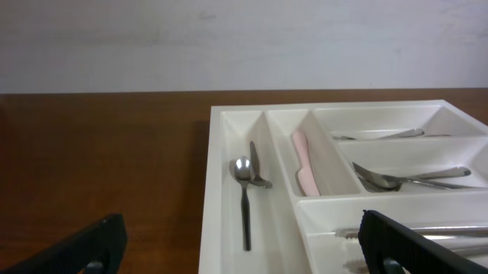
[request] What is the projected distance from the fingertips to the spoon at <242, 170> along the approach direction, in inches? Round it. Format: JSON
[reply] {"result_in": 8}
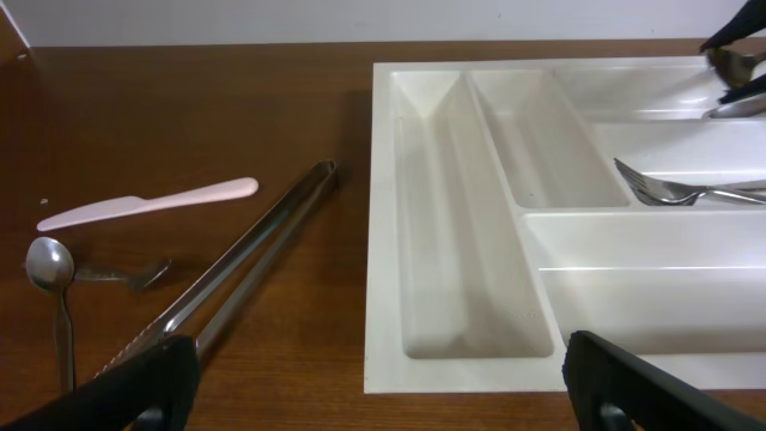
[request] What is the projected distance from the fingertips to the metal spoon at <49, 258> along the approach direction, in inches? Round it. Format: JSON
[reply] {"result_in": 6}
